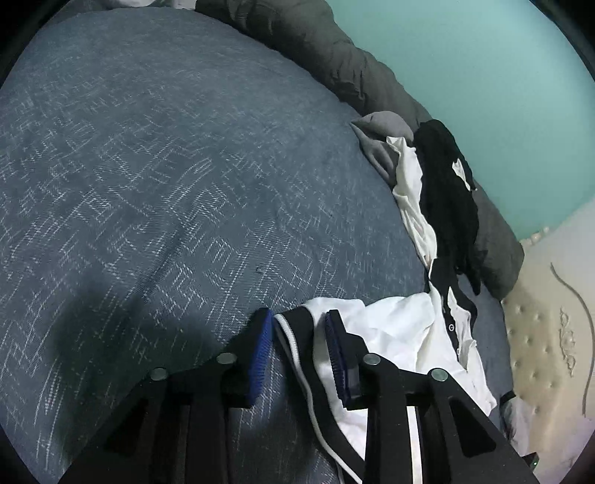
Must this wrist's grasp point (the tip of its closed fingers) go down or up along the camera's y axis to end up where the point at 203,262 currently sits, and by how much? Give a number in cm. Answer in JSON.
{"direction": "up", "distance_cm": 3.0}

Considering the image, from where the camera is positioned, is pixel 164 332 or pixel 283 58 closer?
pixel 164 332

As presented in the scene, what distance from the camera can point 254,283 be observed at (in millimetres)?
124

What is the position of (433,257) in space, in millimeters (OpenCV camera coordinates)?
(225, 6, 335)

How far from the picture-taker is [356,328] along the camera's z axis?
0.141 m

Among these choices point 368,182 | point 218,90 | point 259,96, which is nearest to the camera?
point 218,90

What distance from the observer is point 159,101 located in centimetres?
13.4

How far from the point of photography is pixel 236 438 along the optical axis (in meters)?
0.074

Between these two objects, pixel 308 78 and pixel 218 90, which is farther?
pixel 308 78

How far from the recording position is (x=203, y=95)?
17.5 centimetres

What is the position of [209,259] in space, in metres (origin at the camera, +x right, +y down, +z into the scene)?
(-0.045, 0.003, 0.112)

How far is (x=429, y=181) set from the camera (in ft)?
1.227

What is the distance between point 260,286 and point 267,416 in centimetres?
7.0

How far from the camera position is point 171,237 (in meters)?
0.103

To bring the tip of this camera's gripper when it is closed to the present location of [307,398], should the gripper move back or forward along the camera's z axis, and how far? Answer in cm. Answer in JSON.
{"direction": "back", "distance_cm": 3.0}

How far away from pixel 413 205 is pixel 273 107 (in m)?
0.267

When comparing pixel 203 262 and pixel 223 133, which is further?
pixel 223 133

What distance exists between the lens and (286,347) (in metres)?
0.109

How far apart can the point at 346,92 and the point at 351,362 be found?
2.097 ft

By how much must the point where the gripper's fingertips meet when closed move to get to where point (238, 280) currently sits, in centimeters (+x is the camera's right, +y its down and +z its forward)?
(-3.1, -2.1, -1.2)

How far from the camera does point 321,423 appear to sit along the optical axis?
0.094 m

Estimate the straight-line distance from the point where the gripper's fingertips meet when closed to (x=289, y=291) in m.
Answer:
0.014

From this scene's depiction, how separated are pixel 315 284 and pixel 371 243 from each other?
0.363 ft

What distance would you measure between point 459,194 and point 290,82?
448 mm

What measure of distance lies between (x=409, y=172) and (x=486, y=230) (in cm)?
67.7

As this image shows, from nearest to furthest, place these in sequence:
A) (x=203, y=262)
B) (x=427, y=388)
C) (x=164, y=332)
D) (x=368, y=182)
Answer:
1. (x=427, y=388)
2. (x=164, y=332)
3. (x=203, y=262)
4. (x=368, y=182)

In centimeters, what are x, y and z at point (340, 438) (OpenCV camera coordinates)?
(2.3, 10.0, 9.3)
